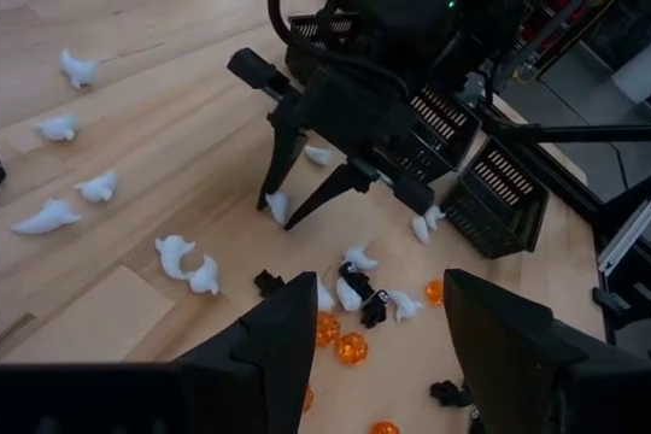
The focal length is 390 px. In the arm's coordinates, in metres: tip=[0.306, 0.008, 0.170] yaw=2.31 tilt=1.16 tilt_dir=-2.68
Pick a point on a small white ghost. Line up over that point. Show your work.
Small white ghost: pixel (57, 215)
Going straight down, the gripper lands at: (205, 429)
Error right in the picture ≈ -0.119 m
Error up in the picture ≈ 0.100 m
Picture right, in the arm's axes = (cos(yaw), sin(yaw)) = (cos(2.31), sin(2.31)) = (-0.674, 0.739)
Picture up, in the arm's axes = (-sin(yaw), cos(yaw)) = (-0.739, -0.674)
Move = error right · picture right + error up · picture up = -0.119 · (-0.674, 0.739) + 0.100 · (-0.739, -0.674) = (0.006, -0.155) m
Goal = tip + move = (0.306, 0.008) + (0.006, -0.155) = (0.312, -0.147) m
Distance to move = √(0.006² + (-0.155)²) = 0.155 m
Lined up to begin with (within 0.02 m)? 0.155 ≥ 0.02, so no
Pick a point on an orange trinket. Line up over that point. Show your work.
Orange trinket: pixel (352, 344)
Going straight down, the gripper lands at: (205, 429)
Error right in the picture ≈ 0.090 m
Error up in the picture ≈ 0.068 m
Picture right, in the arm's axes = (cos(yaw), sin(yaw)) = (cos(2.31), sin(2.31)) = (-0.674, 0.739)
Picture up, in the arm's axes = (-sin(yaw), cos(yaw)) = (-0.739, -0.674)
Move = error right · picture right + error up · picture up = 0.090 · (-0.674, 0.739) + 0.068 · (-0.739, -0.674) = (-0.111, 0.021) m
Goal = tip + move = (0.306, 0.008) + (-0.111, 0.021) = (0.195, 0.029) m
Distance to move = √((-0.111)² + 0.021²) = 0.113 m
Lined up to begin with (within 0.02 m)? 0.113 ≥ 0.02, so no
